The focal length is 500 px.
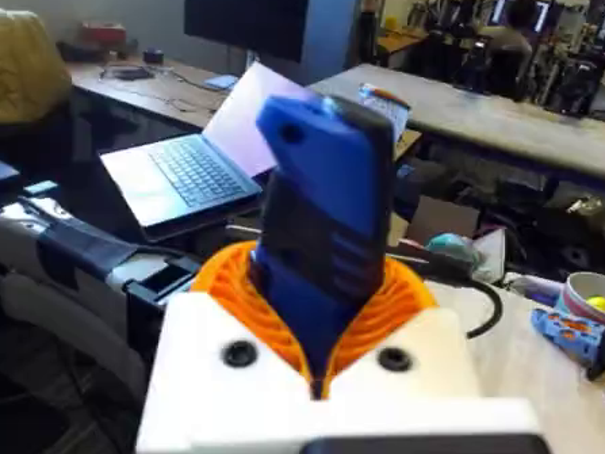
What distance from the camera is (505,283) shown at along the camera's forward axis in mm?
1064

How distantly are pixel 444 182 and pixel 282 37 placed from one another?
1229mm

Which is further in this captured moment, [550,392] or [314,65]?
[314,65]

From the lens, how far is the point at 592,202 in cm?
232.3

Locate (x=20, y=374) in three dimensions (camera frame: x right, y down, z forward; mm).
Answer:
(-844, 443, 1499)

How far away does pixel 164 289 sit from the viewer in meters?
0.388

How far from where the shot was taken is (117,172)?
3.159 feet

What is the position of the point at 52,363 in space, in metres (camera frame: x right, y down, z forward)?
(-0.781, 0.427, 1.558)

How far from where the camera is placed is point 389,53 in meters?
3.534

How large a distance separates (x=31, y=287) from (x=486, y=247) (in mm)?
921

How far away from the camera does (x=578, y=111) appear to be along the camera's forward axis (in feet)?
8.021

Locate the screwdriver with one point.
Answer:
(325, 212)

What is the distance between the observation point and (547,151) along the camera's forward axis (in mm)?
1939

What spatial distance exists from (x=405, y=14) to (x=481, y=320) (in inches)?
176.95

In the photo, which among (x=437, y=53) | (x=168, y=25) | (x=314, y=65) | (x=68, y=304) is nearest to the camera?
(x=68, y=304)

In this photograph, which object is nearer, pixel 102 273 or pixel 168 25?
pixel 102 273

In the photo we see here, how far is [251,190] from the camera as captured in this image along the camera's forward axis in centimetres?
90.0

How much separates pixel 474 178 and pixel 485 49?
73.5cm
